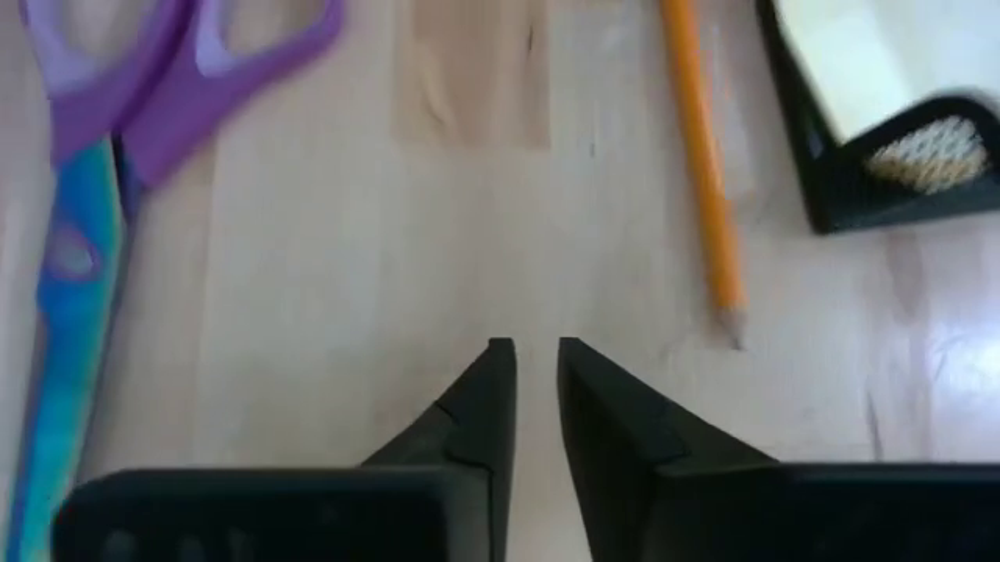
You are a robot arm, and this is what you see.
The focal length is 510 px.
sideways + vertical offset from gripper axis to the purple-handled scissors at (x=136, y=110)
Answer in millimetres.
95mm left, 51mm up
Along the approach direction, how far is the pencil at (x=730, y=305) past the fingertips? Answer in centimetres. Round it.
3cm
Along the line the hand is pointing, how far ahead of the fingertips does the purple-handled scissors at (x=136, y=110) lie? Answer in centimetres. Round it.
3cm
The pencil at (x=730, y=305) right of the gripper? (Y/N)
Y
